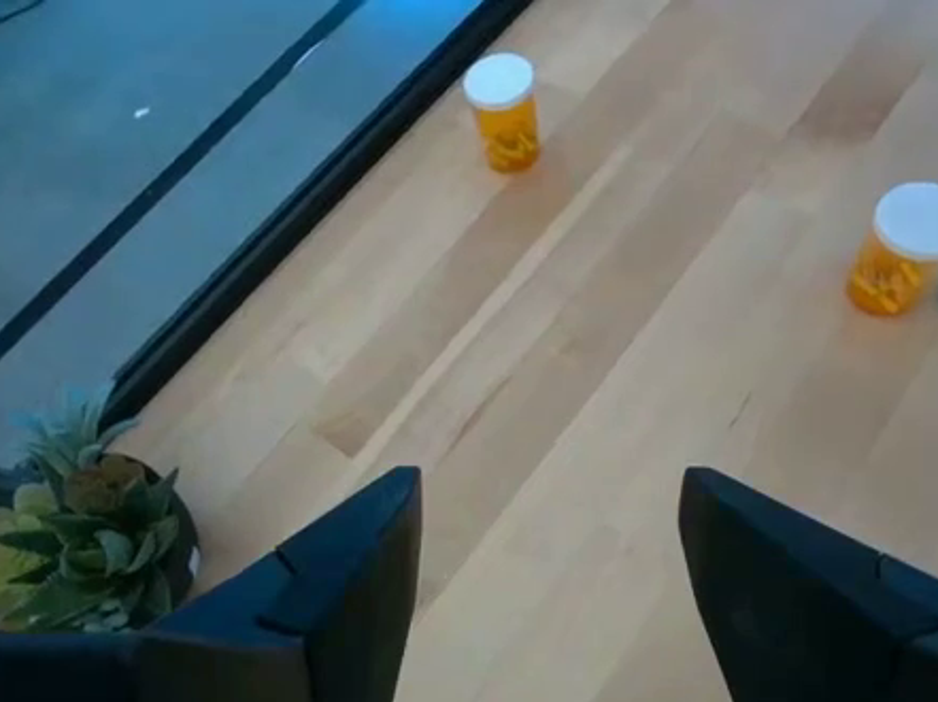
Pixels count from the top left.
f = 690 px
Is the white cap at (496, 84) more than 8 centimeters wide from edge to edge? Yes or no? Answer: no
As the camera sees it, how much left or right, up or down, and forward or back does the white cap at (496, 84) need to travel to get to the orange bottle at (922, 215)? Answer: 21.4 centimeters to the right; 10.7 centimeters down; 9.3 centimeters back
